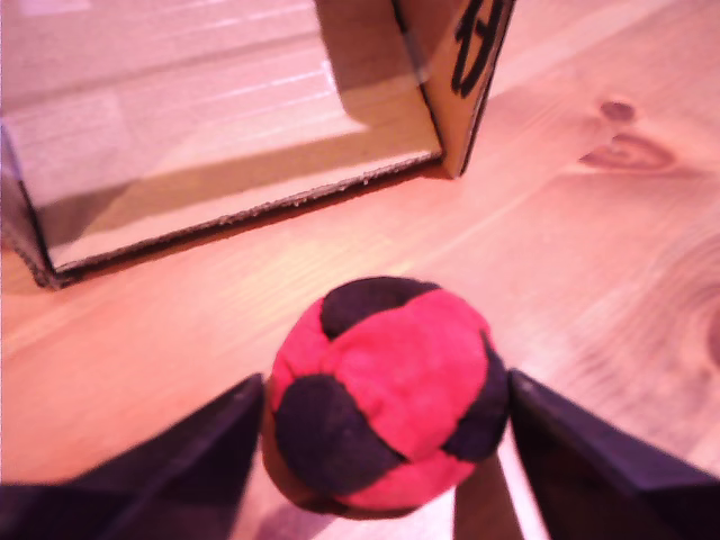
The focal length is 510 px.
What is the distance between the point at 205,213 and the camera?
0.17 meters

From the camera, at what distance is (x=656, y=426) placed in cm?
14.2

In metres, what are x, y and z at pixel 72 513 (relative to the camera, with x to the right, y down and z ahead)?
(-0.035, 0.028, 0.060)

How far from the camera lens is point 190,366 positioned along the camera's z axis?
0.15 meters

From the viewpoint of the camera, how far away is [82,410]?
13.9 cm

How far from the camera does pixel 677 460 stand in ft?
0.27

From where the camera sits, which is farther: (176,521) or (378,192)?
(378,192)

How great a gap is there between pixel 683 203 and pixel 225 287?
16.6 cm

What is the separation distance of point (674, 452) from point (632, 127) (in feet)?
0.43

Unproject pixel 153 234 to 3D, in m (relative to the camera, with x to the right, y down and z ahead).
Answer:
(-0.068, -0.013, 0.165)

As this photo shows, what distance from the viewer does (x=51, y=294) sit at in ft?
0.52

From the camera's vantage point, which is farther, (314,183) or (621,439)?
(314,183)

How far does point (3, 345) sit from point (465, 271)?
0.14 m

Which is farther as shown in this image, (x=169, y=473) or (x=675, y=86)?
(x=675, y=86)

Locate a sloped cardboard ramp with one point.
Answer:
(215, 125)

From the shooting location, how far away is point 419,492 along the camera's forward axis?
0.10 meters

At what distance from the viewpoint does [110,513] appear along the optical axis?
0.222 ft

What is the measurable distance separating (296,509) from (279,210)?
0.317 ft
